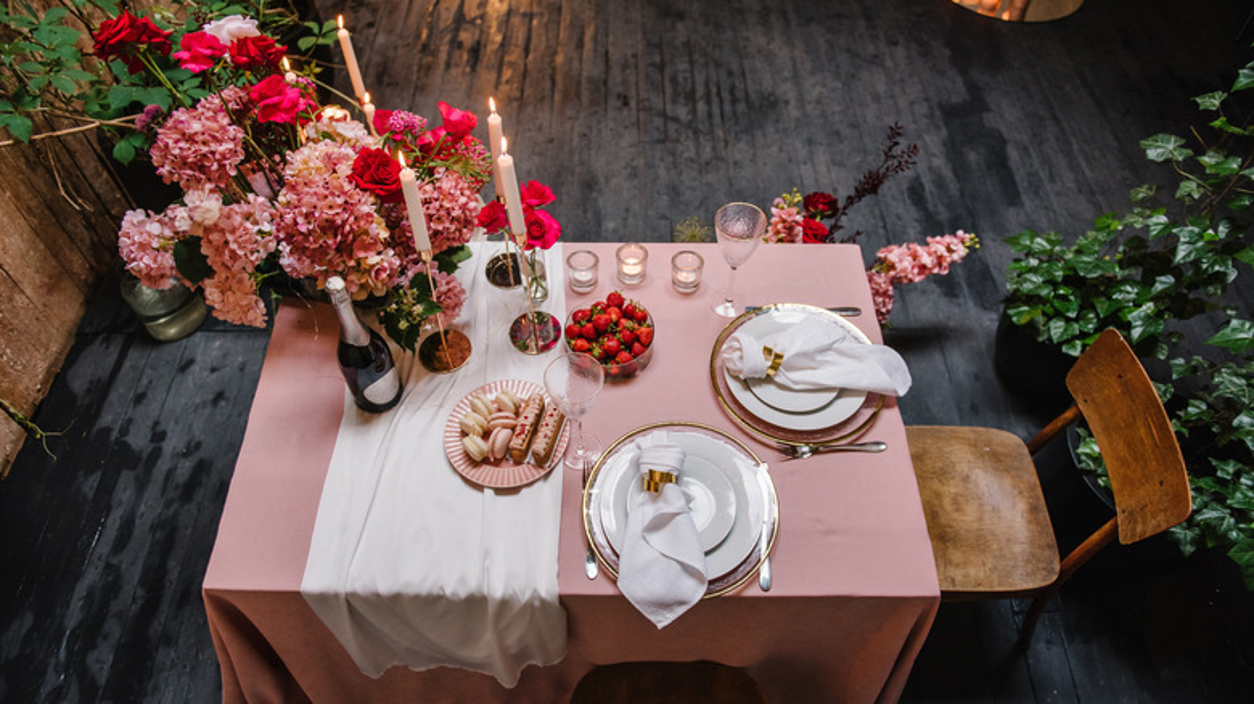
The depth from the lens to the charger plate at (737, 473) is 1.47 meters.
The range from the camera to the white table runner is 1.44 meters.
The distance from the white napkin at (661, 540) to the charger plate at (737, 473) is 0.20 meters.
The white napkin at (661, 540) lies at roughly 1.35 meters from the camera.
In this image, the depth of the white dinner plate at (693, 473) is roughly 1.47 meters.
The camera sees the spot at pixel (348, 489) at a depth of 1.47 meters.
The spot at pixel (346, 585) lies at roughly 1.37 meters from the camera.
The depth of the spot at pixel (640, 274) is 1.75 meters.
